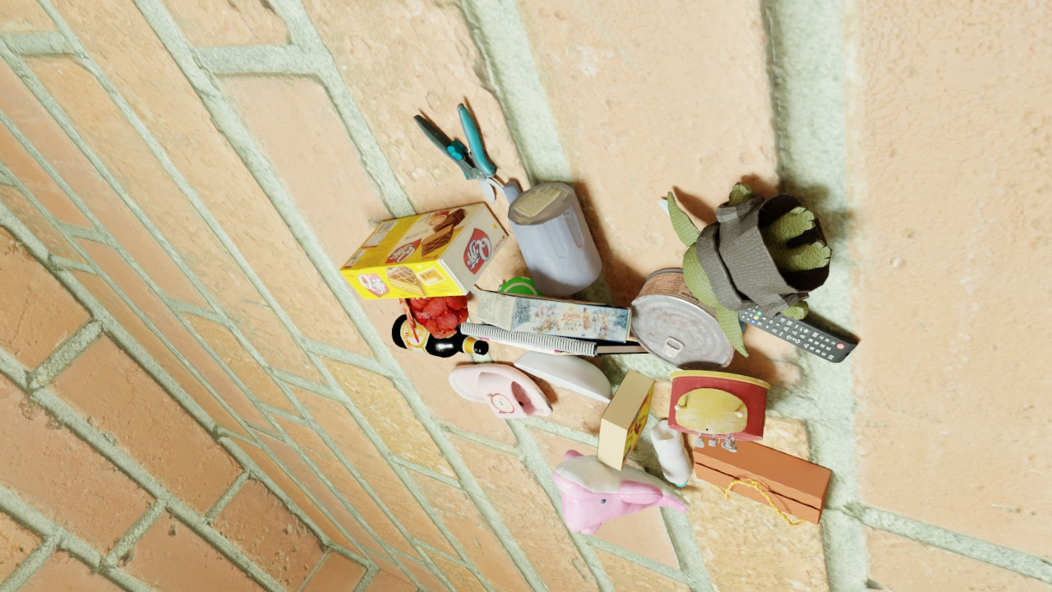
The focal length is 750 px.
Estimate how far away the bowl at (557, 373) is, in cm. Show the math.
Opposite edges: (514, 361), (612, 395)
Actual span parallel to the image plane ≈ 14.7 cm
Span in the image = √((612 − 514)² + (395 − 361)²) = 104 px
Distance from the camera = focal length × actual span ÷ span in the image = 750 × 14.7 ÷ 104 = 106.0 cm
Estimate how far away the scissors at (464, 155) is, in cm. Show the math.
Opposite edges: (415, 115), (495, 200)
Actual span parallel to the image plane ≈ 13.5 cm
Span in the image = √((495 − 415)² + (200 − 115)²) = 117 px
Distance from the camera = focal length × actual span ÷ span in the image = 750 × 13.5 ÷ 117 = 86.5 cm
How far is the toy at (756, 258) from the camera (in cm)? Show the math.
Opposite edges: (667, 192), (804, 317)
Actual span parallel to the image plane ≈ 17.6 cm
Span in the image = √((804 − 667)² + (317 − 192)²) = 185 px
Distance from the camera = focal length × actual span ÷ span in the image = 750 × 17.6 ÷ 185 = 71.4 cm
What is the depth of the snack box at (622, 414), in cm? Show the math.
Opposite edges: (647, 376), (602, 462)
Actual span parallel to the image plane ≈ 13.8 cm
Span in the image = √((647 − 602)² + (462 − 376)²) = 97 px
Distance from the camera = focal length × actual span ÷ span in the image = 750 × 13.8 ÷ 97 = 106.7 cm
